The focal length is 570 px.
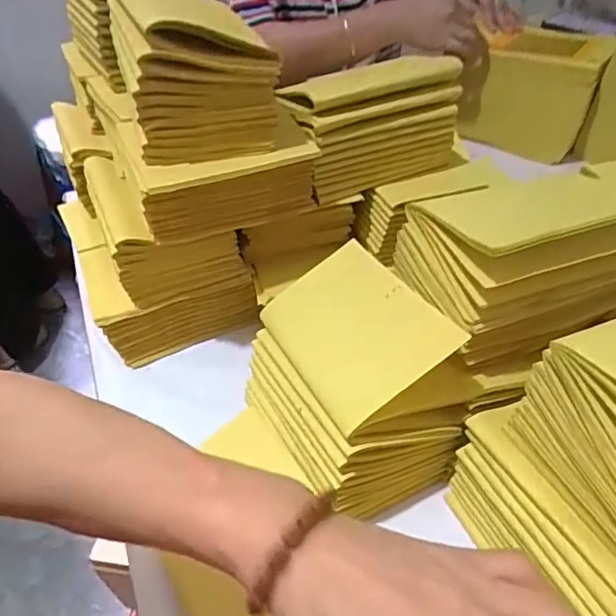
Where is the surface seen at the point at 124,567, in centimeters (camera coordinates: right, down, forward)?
(-21.8, 30.8, 68.2)

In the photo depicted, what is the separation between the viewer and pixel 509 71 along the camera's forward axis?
0.853 metres

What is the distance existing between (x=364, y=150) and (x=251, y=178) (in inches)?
4.92

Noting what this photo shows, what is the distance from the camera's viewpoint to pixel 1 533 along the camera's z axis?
1.453m

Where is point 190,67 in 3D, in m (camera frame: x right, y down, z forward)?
(-0.090, -0.185, 0.440)

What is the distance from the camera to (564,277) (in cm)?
43.5

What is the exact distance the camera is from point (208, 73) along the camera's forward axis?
1.484 feet

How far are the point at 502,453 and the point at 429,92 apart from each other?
0.346 meters

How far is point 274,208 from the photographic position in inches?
21.88

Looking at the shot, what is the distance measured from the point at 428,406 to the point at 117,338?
0.326m

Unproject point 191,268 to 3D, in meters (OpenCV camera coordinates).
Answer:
(-0.115, -0.039, 0.568)

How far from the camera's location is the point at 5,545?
1.405 meters

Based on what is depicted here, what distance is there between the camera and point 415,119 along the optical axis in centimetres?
56.8

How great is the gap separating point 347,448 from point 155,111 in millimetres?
303

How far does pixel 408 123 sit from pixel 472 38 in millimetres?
393

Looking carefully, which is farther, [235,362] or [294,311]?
[235,362]

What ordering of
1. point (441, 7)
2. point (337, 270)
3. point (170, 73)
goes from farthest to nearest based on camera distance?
point (441, 7)
point (337, 270)
point (170, 73)

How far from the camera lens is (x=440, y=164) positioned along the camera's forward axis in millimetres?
618

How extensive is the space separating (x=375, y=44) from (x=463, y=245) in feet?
1.782

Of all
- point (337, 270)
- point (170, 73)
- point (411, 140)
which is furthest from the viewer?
point (411, 140)

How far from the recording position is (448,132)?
23.33 inches
